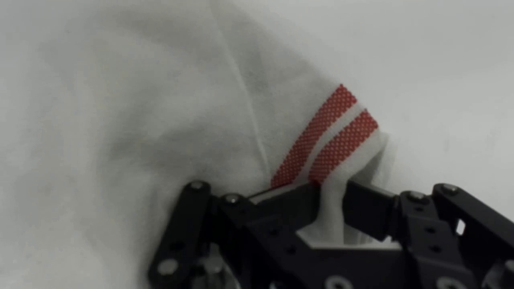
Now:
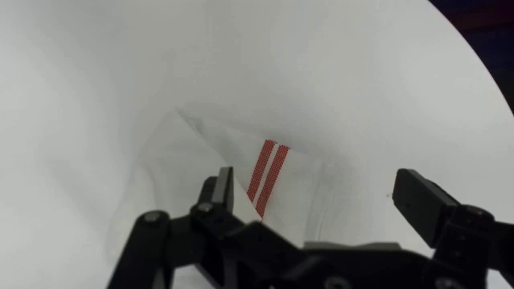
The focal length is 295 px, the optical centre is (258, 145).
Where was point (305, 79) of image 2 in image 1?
out of view
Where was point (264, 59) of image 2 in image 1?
out of view
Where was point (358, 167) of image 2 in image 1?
out of view
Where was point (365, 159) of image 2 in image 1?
out of view
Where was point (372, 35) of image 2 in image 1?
out of view
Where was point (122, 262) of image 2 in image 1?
on the gripper
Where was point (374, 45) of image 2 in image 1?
out of view
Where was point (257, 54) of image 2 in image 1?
out of view
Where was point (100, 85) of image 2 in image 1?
out of view
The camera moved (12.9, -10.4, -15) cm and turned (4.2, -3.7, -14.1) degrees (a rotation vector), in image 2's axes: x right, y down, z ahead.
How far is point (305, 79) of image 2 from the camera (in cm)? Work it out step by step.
Match in image 1: out of view, so can't triangulate
Depth ≈ 30.2 cm
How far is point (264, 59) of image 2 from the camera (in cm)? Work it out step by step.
Match in image 1: out of view, so can't triangulate
Depth ≈ 29.4 cm
